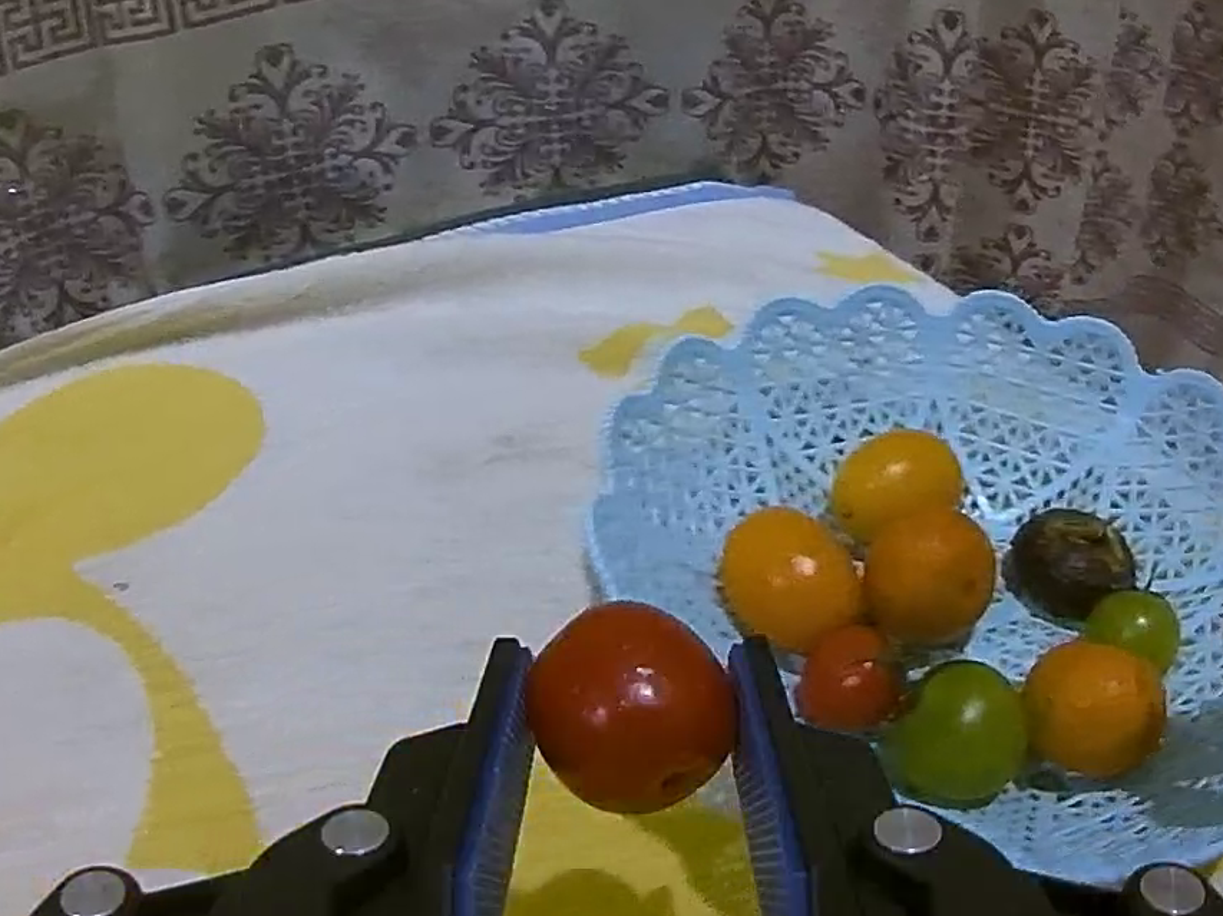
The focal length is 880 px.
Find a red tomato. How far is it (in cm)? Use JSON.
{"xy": [627, 698], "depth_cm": 10.6}
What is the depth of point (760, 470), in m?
0.278
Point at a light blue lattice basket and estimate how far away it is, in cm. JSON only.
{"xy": [1050, 414], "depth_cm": 28.5}
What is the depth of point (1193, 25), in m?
0.701
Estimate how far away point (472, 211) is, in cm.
52.8
